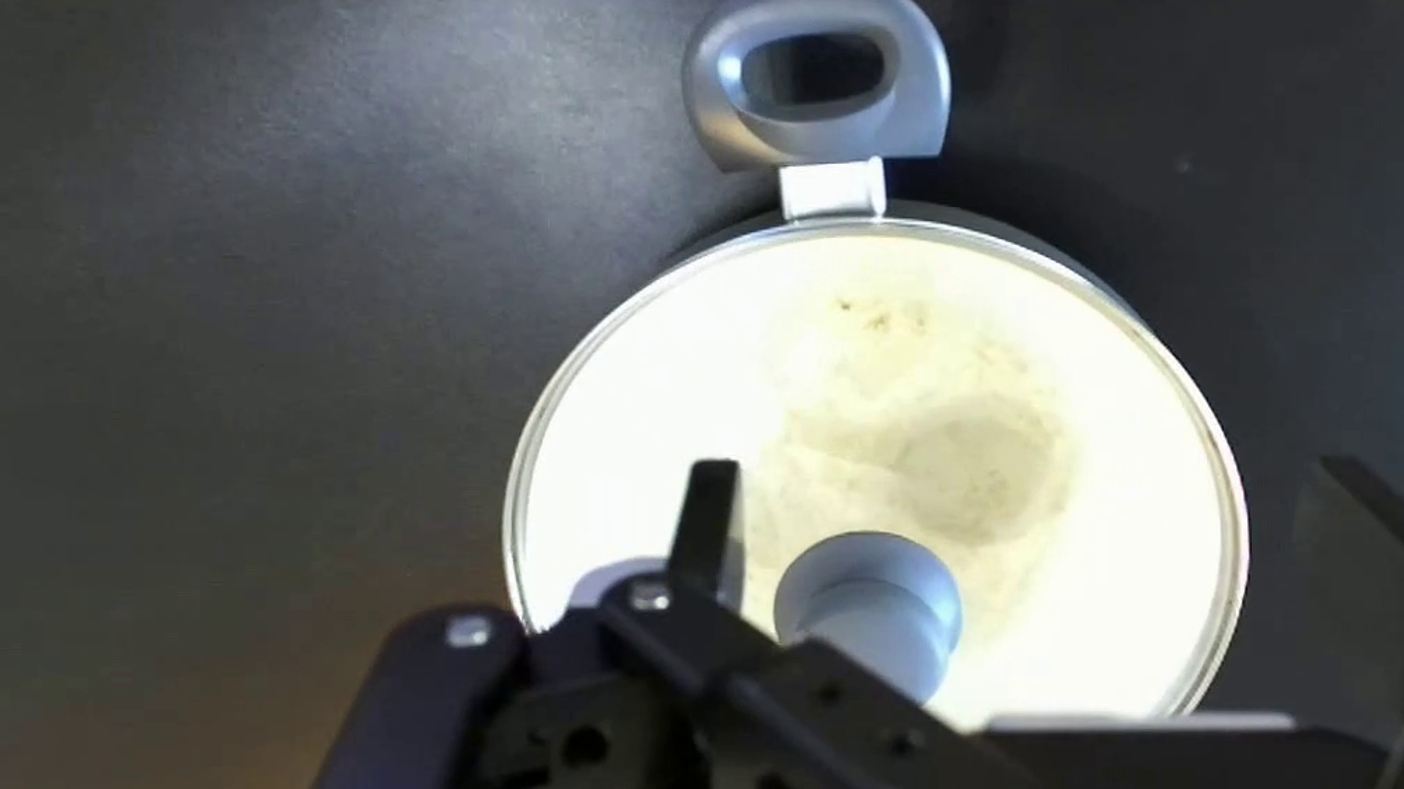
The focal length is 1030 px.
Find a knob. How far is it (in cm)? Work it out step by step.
Position in the image: (870, 609)
Edge pixels: (791, 566), (958, 640)
Span in pixels = sqrt((958 - 791)^2 + (640 - 566)^2) = 183 px
Actual span: about 6.1 cm
Distance from the camera = focal length * actual span / span in pixels = 1030 * 6.1 / 183 = 34.3 cm
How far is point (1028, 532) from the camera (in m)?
0.451
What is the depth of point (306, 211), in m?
0.417
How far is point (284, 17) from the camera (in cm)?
38.9
